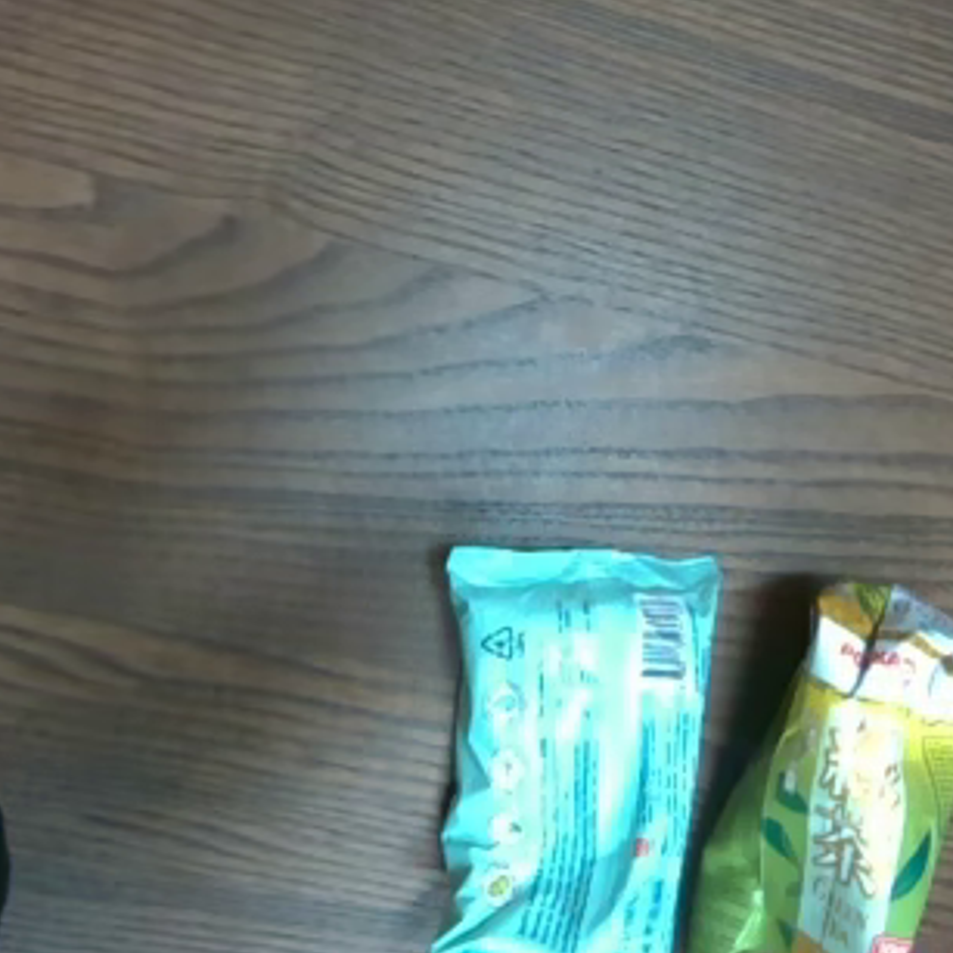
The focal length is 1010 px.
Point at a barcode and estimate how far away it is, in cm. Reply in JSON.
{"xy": [659, 609], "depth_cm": 29.6}
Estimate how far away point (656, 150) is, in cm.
31.3
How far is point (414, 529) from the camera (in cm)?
30.2
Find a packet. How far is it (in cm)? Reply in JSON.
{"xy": [585, 622], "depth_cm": 28.9}
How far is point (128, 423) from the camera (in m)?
0.286
